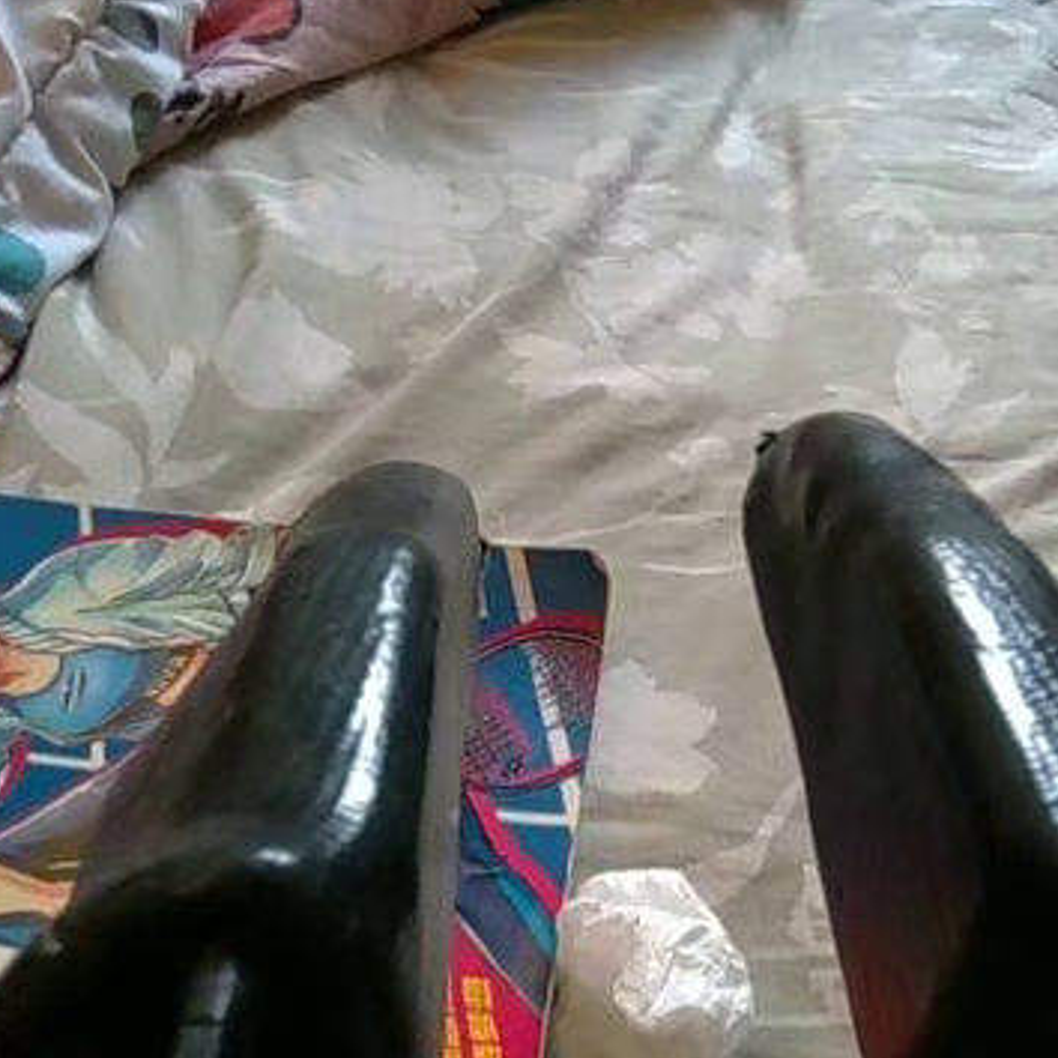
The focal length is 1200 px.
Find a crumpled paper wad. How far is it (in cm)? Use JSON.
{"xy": [647, 981], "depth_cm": 22.6}
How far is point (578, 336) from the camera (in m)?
0.411
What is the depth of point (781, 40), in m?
0.552
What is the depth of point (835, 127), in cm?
50.8
